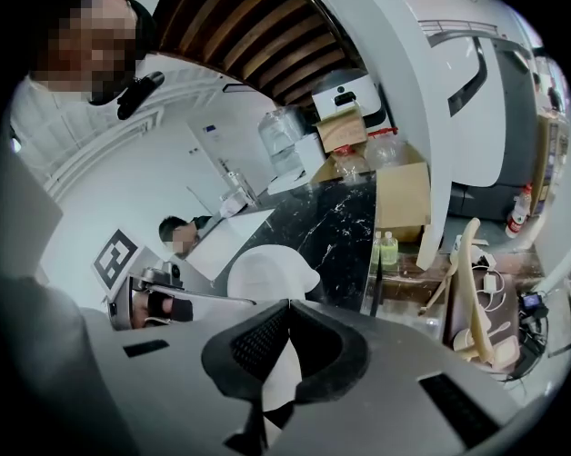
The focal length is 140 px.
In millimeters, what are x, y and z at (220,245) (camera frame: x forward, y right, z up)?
(430, -216, -58)

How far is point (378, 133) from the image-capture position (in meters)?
0.644

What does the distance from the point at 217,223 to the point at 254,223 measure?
1.300 ft

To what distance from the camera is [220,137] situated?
2292 millimetres

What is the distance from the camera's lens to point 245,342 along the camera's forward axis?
0.187ft

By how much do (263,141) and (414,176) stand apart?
60.14 inches

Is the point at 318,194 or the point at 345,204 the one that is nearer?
the point at 345,204

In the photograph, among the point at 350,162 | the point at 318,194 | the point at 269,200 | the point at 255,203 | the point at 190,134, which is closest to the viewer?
the point at 318,194

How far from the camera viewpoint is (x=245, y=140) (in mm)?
2673

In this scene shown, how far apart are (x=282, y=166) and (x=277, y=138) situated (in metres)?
0.339

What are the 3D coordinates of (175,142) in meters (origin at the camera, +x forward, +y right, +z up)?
(1.760, -1.864, 1.458)

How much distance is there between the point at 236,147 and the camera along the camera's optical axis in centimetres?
255.1

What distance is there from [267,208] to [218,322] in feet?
1.432

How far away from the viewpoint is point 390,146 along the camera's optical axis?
23.97 inches

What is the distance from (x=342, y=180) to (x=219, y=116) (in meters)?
3.211

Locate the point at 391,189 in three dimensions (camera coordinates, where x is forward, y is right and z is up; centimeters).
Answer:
(46.6, 43.3, 16.1)

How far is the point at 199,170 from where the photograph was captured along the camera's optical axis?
2.098 m

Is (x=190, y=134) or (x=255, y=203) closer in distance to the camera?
(x=255, y=203)

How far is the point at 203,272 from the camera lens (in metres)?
0.340

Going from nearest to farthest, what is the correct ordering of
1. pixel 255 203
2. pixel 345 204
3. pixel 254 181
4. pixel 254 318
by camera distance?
1. pixel 254 318
2. pixel 345 204
3. pixel 255 203
4. pixel 254 181

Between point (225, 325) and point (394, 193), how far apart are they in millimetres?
656

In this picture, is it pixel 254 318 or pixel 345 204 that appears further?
pixel 345 204

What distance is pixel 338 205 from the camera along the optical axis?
275mm
